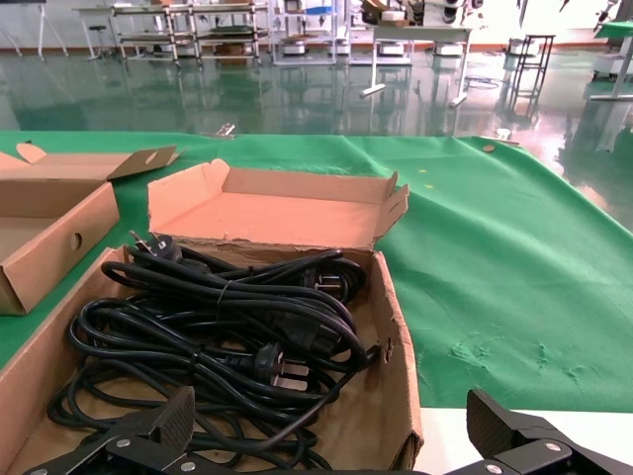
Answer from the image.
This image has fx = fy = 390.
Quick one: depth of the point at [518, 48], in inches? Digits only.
160.6
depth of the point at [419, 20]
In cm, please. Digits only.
268.8
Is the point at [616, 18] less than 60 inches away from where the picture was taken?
No
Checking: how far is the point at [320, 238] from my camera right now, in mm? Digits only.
408
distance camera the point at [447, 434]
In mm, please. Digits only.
247
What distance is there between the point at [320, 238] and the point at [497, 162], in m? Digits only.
0.371
